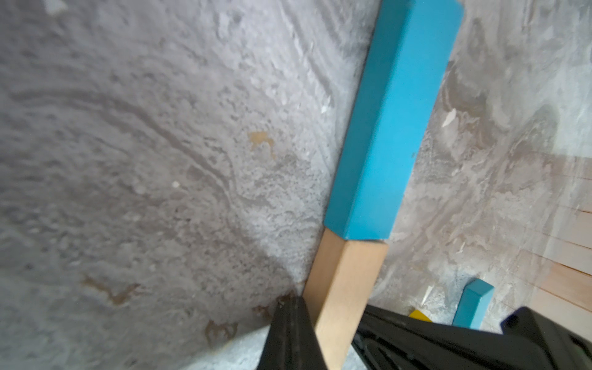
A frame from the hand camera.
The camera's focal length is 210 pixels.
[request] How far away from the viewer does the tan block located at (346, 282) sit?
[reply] approx. 8.8 cm
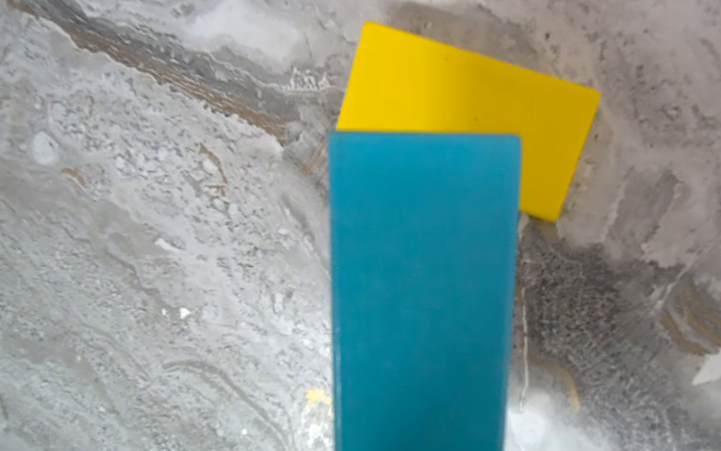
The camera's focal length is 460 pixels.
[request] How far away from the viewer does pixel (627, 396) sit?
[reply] approx. 11.6 cm
